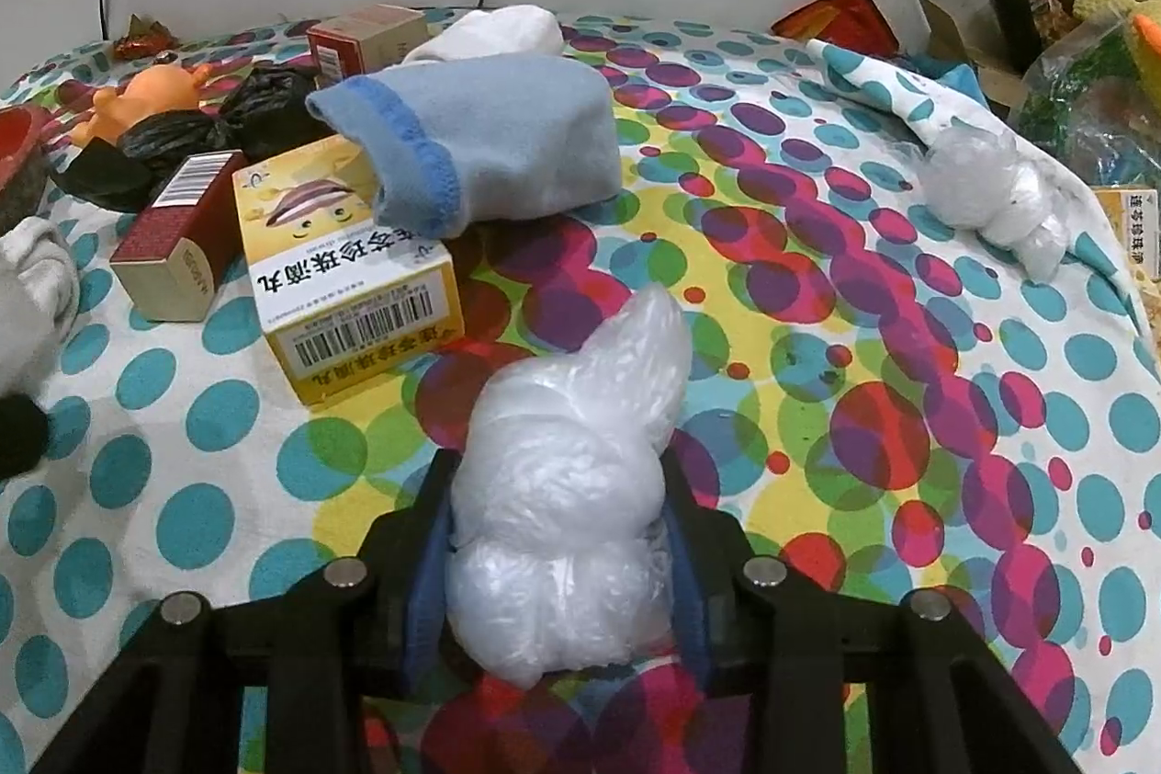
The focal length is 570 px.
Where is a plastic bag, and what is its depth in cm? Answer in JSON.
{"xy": [570, 507], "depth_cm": 8.6}
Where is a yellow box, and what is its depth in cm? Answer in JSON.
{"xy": [353, 278], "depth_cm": 13.2}
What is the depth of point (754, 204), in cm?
20.1
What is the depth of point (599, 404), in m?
0.097
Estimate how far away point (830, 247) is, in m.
0.185
